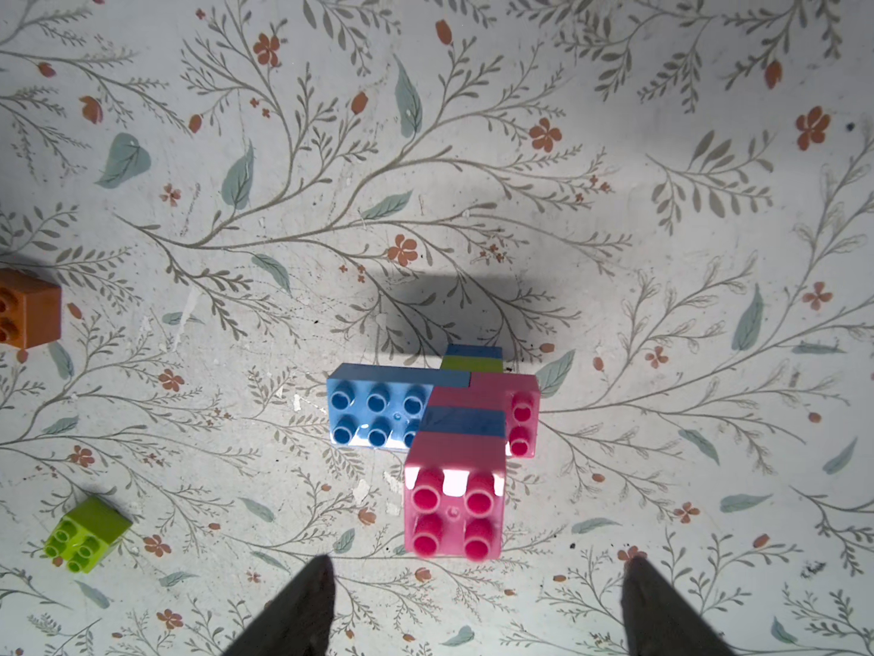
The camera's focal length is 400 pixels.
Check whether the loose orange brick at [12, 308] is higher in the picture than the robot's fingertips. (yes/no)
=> yes
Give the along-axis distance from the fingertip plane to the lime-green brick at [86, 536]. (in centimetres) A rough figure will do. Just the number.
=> 11
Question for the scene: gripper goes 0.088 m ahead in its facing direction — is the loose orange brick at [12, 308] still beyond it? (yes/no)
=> yes
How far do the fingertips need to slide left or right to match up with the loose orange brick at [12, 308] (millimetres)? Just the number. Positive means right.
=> -252
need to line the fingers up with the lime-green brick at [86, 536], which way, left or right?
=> left
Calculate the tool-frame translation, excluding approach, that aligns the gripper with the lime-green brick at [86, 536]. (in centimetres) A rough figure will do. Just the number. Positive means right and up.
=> [-26, -13]
